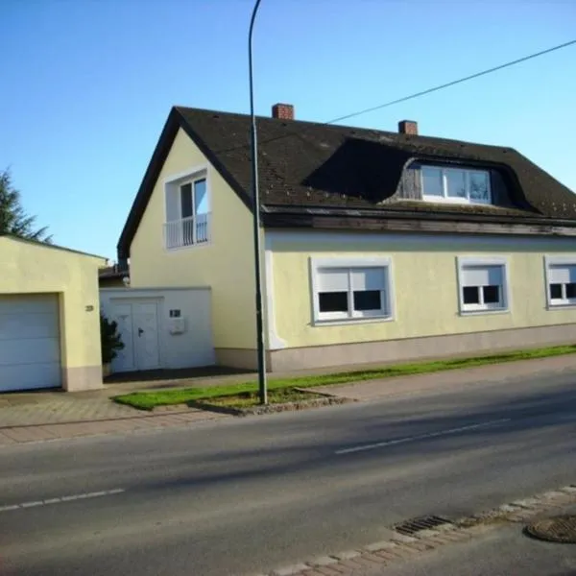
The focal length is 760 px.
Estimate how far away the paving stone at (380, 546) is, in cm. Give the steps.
Edge pixels: (365, 549), (394, 543)
Physical span ≈ 22.0 cm
Apparent span = √((394 − 365)² + (549 − 543)²) = 30 px
Distance from the camera = focal length × physical span ÷ apparent span = 760 × 22.0 ÷ 30 = 557.3 cm
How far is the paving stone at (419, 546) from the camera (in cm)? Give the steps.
Edge pixels: (406, 546), (434, 547)
Physical span ≈ 19.9 cm
Apparent span = √((434 − 406)² + (547 − 546)²) = 28 px
Distance from the camera = focal length × physical span ÷ apparent span = 760 × 19.9 ÷ 28 = 540.1 cm
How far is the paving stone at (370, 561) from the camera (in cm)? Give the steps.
Edge pixels: (359, 562), (383, 562)
Physical span ≈ 16.6 cm
Apparent span = 383 − 359 = 24 px
Distance from the camera = focal length × physical span ÷ apparent span = 760 × 16.6 ÷ 24 = 525.7 cm
